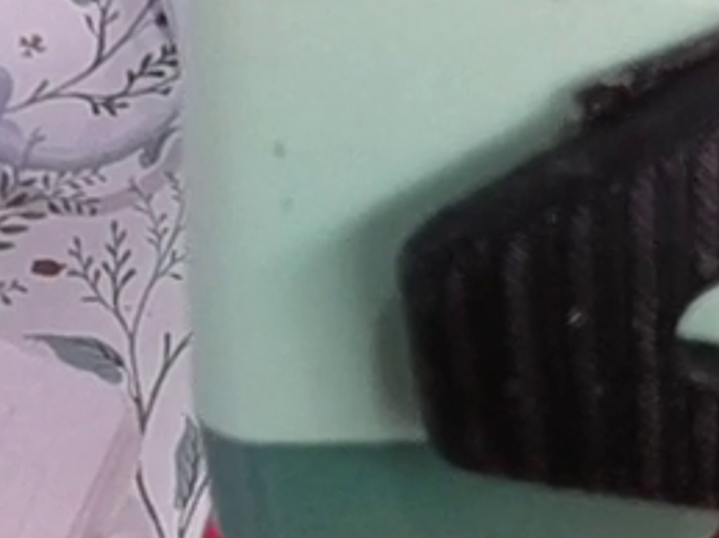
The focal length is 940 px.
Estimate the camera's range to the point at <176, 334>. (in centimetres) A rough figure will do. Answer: 29 cm
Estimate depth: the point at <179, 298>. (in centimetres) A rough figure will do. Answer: 30 cm
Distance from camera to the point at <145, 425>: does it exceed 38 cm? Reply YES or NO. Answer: NO
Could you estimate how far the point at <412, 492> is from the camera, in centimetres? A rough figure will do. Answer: 6 cm
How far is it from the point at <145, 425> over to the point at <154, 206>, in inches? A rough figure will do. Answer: 3 in
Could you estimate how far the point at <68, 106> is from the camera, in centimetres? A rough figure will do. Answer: 32 cm
